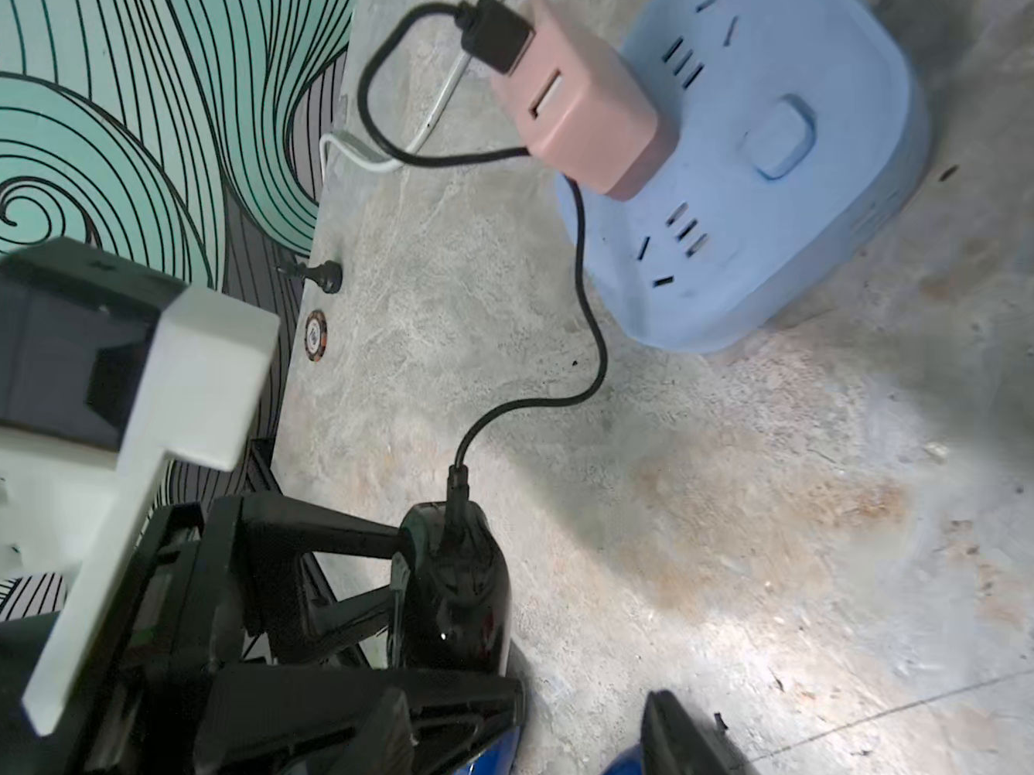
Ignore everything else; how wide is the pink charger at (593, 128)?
0.051 m

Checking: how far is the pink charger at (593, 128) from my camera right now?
0.142 m

